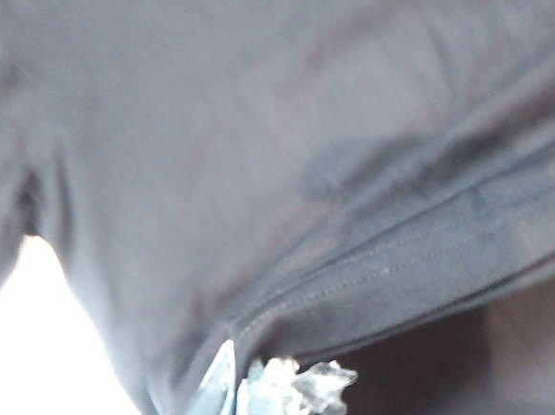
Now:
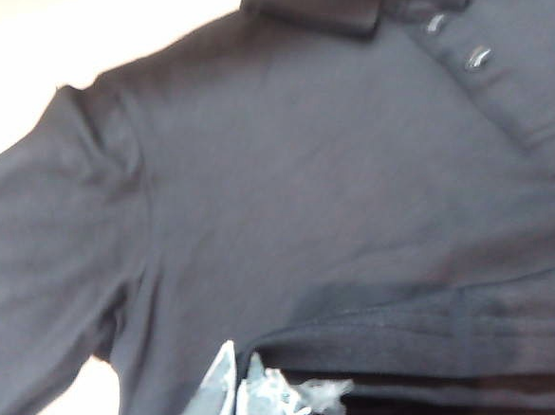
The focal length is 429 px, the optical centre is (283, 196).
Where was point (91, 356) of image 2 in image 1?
[24, 235]
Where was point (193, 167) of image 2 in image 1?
[62, 40]
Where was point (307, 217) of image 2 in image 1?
[183, 51]
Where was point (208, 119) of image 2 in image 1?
out of view
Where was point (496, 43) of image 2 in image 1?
out of view
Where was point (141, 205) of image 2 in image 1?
[25, 93]
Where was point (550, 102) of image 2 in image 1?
out of view
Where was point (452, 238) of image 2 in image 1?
[321, 25]
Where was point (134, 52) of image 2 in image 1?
out of view
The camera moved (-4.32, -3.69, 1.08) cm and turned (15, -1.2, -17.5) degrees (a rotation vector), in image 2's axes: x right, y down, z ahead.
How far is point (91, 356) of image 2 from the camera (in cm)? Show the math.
Match in image 1: (24, 235)
Lens distortion: small
Corrected for the turn = (24, 235) rotated by (-15, 1.2, 17.5) degrees = (10, 268)
Shift in y = 268 - 356 = -88 px
Pixels from centre = 268 - 196 = 72 px
Depth = (focal length × move down - pixels from centre × move ahead) / shift = (429 × (-3.69) - 72 × 1.08) / (-88) = (-1583.01 - 77.76) / (-88) = -1660.77 / (-88) = 18.9 cm
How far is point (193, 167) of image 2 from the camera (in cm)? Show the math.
Match in image 1: (62, 40)
Lens distortion: small
Corrected for the turn = (62, 40) rotated by (-15, 1.2, 17.5) degrees = (125, 106)
Shift in x = 125 - 193 = -68 px
Pixels from centre = 125 - 283 = -158 px
Depth = (focal length × move right - pixels from centre × move ahead) / shift = (429 × (-4.32) - (-158) × 1.08) / (-68) = (-1853.28 - (-170.64)) / (-68) = -1682.64 / (-68) = 24.7 cm
